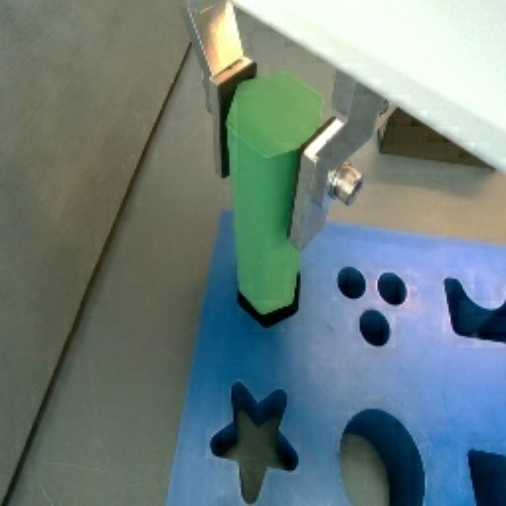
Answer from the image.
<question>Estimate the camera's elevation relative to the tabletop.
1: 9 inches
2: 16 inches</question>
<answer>1</answer>
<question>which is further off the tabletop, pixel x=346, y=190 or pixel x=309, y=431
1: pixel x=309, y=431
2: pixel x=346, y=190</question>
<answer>2</answer>
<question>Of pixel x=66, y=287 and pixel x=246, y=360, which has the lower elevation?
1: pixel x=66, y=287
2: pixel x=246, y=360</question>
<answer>1</answer>
